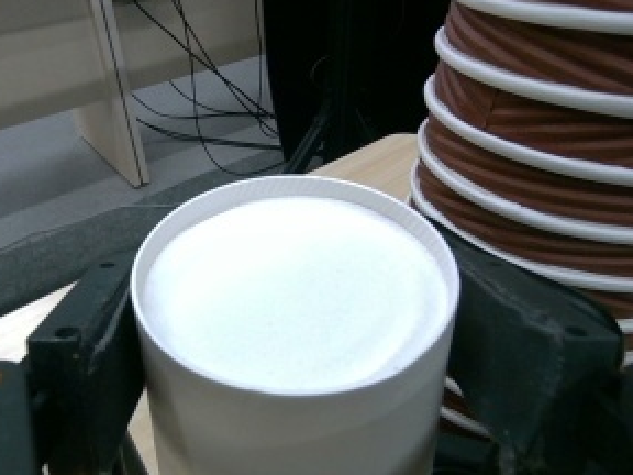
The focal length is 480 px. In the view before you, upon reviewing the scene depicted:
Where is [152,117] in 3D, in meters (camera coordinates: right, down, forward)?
(-0.687, -0.502, 1.938)

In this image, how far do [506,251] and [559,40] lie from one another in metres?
0.051

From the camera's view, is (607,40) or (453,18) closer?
(607,40)

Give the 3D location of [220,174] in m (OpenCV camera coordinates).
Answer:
(-0.348, -0.226, 1.701)

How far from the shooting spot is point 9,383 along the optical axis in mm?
61

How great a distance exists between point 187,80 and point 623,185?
1914 mm

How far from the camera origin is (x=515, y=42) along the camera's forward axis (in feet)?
0.352

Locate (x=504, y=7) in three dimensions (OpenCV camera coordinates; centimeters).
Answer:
(3.8, -4.7, 10.4)

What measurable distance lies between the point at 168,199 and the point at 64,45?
558mm

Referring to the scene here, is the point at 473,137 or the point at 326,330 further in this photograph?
the point at 473,137

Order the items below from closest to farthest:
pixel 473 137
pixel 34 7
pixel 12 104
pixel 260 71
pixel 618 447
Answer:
pixel 618 447 < pixel 473 137 < pixel 34 7 < pixel 12 104 < pixel 260 71

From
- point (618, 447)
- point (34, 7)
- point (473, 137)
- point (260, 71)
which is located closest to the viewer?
point (618, 447)

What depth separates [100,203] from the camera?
1.572 meters

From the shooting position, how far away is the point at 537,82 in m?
0.106

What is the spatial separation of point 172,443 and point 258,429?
0.021 meters

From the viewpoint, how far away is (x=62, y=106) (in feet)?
4.355

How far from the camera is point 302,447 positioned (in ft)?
0.229

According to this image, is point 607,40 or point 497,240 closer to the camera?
point 607,40

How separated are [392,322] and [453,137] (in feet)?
0.222

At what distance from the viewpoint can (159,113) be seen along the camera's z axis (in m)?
1.907

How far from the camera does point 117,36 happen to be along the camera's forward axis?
1.308 metres

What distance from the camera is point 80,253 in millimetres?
1364

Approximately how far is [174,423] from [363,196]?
5.6 centimetres
